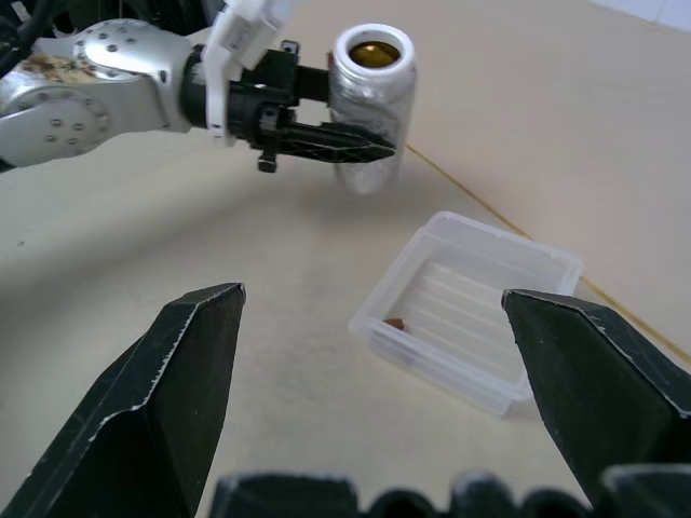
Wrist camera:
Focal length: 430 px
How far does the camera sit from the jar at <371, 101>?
10.3 inches
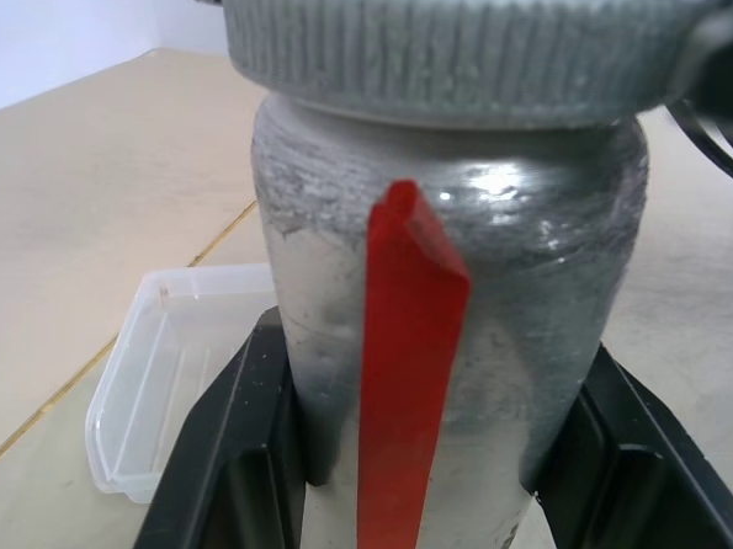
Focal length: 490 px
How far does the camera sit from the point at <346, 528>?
3.0 inches
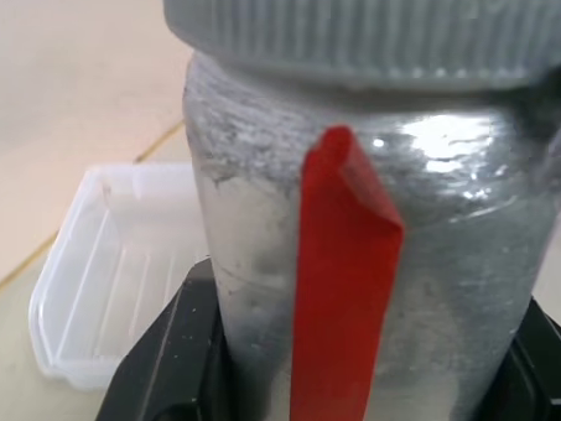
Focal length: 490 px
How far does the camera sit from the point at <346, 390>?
2.3 inches
